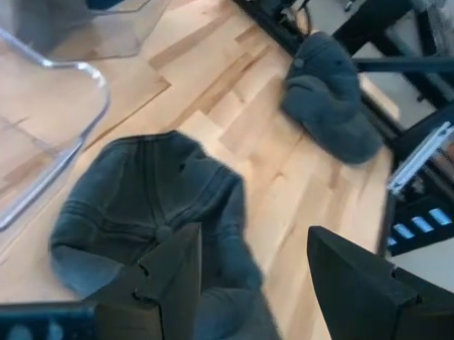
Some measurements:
Operator: How far in front of the tool tip does the green cap @ <141, 203> sit along the gripper's pointing direction, ignoring sideways offset in millimetres?
Robot: About 193 millimetres.
Operator: does the gripper need to shift left to line up with the green cap @ <141, 203>
Yes or no?
Robot: Yes.
